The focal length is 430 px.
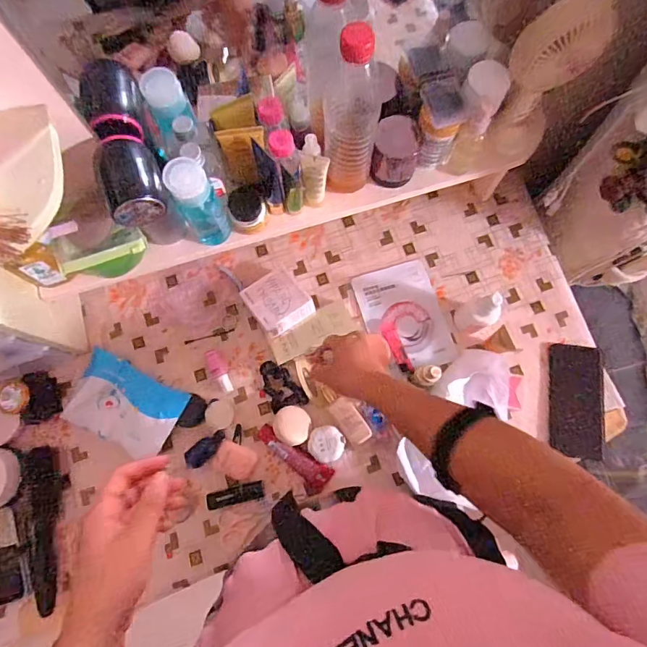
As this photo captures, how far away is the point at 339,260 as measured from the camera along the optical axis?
0.687 metres

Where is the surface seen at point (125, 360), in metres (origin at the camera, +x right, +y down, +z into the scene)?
(-0.295, 0.056, 0.644)

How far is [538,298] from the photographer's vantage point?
2.217ft

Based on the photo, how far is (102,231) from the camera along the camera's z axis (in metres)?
0.523

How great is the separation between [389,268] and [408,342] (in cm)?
12.3

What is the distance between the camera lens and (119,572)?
0.302m

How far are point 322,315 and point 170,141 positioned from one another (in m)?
0.302

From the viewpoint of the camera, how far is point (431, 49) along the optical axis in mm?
535

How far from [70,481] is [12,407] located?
131 mm

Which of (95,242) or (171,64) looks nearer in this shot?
(95,242)

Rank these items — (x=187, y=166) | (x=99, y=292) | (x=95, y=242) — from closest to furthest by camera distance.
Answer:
(x=187, y=166), (x=95, y=242), (x=99, y=292)

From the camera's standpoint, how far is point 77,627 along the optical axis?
283 mm

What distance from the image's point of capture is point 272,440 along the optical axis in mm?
610

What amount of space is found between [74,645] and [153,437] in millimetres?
322

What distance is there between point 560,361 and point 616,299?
0.363 m

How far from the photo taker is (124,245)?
0.525 m

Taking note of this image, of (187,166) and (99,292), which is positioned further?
(99,292)

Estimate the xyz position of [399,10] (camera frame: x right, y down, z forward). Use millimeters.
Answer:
(142, -582, 804)

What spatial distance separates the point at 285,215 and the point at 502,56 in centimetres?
32.0

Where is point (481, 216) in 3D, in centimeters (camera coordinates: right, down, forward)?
(25.8, -17.6, 70.6)

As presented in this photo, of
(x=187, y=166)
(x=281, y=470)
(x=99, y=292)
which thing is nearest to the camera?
(x=187, y=166)

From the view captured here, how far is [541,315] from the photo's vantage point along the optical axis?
0.671m

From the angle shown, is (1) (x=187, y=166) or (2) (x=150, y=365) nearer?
(1) (x=187, y=166)
